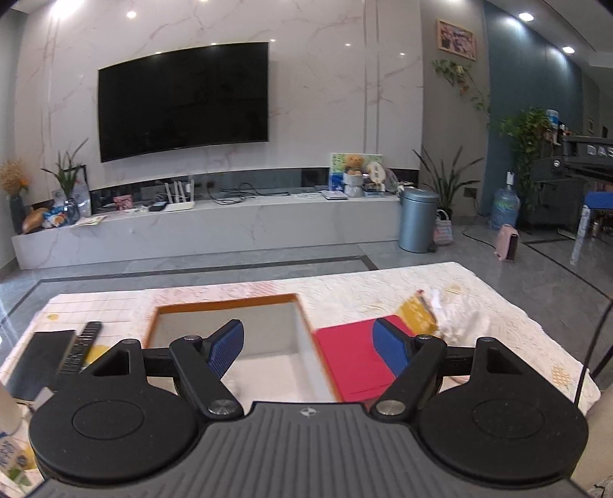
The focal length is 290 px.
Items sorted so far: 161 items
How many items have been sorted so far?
A total of 161 items have been sorted so far.
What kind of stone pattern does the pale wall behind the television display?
Marble.
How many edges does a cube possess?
A cube possesses twelve edges.
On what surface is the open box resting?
The open box is resting on a table with a light, patterned covering.
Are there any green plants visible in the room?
Yes.
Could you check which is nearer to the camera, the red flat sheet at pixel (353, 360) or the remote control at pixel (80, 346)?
Between the red flat sheet at pixel (353, 360) and the remote control at pixel (80, 346), the lens is nearest to the red flat sheet.
